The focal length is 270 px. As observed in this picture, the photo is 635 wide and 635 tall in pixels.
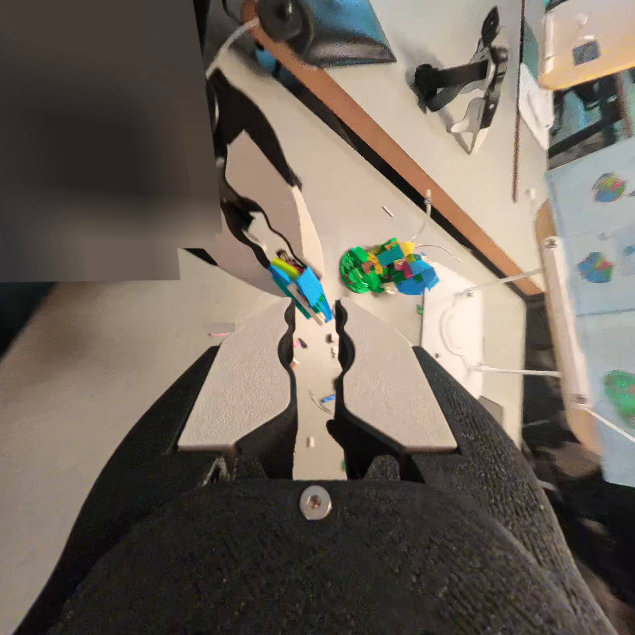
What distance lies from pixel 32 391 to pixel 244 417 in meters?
0.235

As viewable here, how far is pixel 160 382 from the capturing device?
242 millimetres

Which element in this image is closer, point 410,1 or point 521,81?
point 410,1

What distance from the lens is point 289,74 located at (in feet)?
1.274

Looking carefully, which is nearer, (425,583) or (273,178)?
(425,583)

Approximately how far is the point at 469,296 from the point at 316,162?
35.5cm

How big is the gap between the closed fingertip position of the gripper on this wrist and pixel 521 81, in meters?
1.003

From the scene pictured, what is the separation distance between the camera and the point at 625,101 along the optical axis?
174.0 cm

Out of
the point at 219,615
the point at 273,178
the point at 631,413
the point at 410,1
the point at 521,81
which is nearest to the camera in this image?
the point at 219,615

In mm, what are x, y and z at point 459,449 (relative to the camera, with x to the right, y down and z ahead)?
(34, 31, 63)

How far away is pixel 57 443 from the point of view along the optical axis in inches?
7.94

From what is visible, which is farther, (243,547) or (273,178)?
(273,178)

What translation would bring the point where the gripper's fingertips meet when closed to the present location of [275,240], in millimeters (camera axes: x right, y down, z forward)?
(-51, -85, 179)

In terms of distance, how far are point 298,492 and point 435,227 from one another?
1.754 feet

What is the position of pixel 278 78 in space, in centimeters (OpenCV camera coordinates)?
(-5.5, -34.0, 38.0)

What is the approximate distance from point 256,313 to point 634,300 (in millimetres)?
417

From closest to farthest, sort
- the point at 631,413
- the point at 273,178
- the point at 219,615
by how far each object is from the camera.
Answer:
the point at 219,615 < the point at 273,178 < the point at 631,413

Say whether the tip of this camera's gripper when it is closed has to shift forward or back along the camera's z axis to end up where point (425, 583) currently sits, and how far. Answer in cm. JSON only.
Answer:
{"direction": "back", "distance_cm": 10.4}

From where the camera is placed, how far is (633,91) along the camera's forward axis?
1738mm

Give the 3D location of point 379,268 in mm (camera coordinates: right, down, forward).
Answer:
(82, -64, 349)

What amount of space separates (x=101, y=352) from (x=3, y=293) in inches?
4.46

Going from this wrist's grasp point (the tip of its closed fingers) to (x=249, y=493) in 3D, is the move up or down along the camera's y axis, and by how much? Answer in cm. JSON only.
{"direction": "down", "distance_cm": 4.1}

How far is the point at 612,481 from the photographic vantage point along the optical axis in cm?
30.2

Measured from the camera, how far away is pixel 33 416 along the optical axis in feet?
0.649

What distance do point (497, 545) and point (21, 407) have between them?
0.291m

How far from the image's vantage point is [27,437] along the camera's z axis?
0.195 m

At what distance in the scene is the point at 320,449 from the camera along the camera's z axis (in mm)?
311
